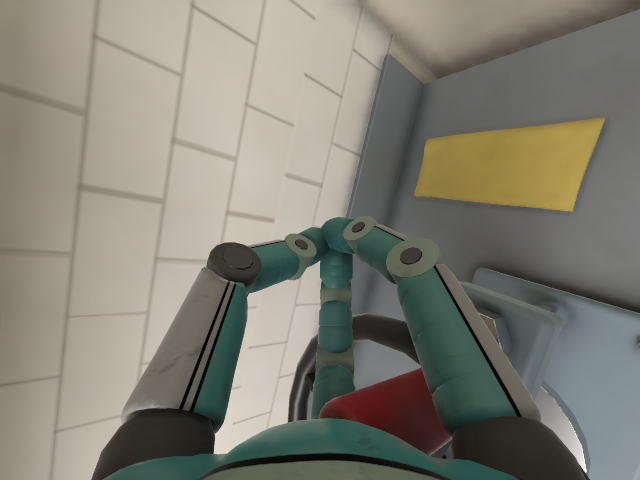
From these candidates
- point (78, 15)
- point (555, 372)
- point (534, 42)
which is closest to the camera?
point (78, 15)

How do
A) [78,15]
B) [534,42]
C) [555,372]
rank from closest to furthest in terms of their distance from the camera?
[78,15], [555,372], [534,42]

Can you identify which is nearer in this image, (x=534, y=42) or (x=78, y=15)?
(x=78, y=15)

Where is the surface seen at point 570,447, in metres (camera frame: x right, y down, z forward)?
(0.194, 0.160, 0.182)

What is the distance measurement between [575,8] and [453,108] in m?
0.163

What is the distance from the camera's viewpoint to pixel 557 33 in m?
0.348

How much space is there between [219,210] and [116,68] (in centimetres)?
17.6

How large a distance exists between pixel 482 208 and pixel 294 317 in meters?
0.366

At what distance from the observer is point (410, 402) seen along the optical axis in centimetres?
7.0

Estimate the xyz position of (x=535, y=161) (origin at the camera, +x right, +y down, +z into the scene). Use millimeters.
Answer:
(289, -105, 315)

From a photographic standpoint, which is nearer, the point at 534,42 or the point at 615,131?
the point at 615,131

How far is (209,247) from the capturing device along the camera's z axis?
33.3 centimetres

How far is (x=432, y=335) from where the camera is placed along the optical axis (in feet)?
0.187

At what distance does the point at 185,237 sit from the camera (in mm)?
314

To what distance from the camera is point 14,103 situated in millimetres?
214

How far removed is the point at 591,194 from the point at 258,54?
1.450 feet

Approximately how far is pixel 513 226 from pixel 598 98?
0.166 meters

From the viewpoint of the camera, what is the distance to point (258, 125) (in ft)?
1.088

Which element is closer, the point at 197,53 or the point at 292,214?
the point at 197,53

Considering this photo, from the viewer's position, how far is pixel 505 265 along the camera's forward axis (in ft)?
1.081

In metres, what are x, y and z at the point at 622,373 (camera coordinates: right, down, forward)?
(0.286, 0.126, 0.222)

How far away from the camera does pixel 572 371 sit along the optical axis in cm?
24.8

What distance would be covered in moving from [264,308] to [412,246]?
366 millimetres
